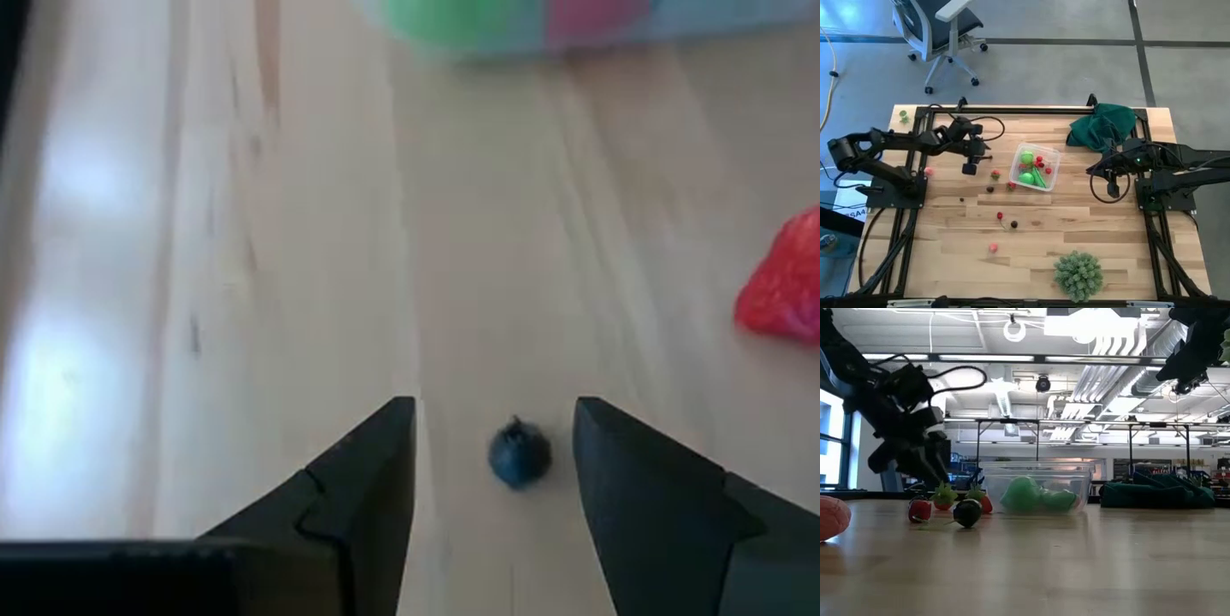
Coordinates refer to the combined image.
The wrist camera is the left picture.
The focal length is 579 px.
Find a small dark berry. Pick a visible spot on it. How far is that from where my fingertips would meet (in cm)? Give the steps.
Where the fingertips would meet: at (507, 428), depth ≈ 11.0 cm
Small dark berry: at (519, 454), depth ≈ 13.7 cm
Forward = object depth − fingertip depth = 13.7 − 11.0 = 2.7 cm
Right of the fingertips ≈ 0.5 cm
Down from the fingertips ≈ 1.1 cm
Distance = √(forward² + right² + down²) = √(2.7² + 0.5² + 1.1²) = 3.0 cm
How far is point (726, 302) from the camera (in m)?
0.143
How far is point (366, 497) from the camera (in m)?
0.066
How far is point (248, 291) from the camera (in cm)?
18.8
